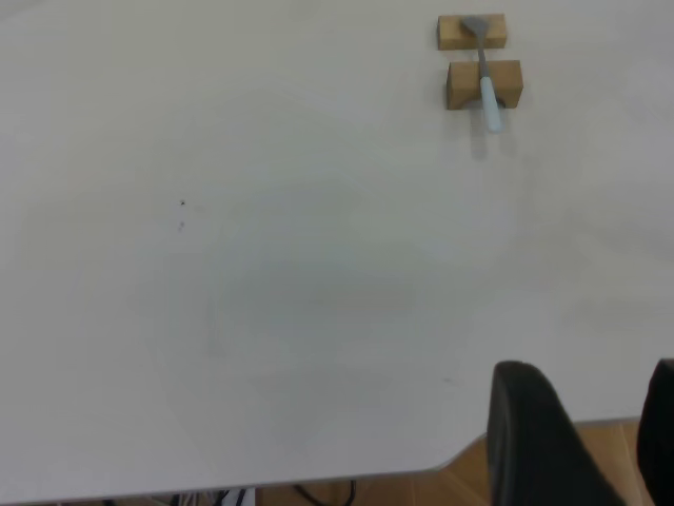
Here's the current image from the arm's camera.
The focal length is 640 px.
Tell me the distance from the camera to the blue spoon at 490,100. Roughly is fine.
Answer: approx. 55 cm
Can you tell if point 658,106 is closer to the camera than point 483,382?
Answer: no
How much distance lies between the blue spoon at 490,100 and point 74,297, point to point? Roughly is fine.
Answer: approx. 38 cm
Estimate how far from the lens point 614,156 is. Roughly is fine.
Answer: approx. 55 cm
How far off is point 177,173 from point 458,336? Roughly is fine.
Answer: approx. 28 cm
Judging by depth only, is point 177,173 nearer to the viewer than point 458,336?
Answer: no
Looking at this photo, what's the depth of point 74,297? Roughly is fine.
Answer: approx. 51 cm
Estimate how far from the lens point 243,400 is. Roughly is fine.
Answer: approx. 47 cm
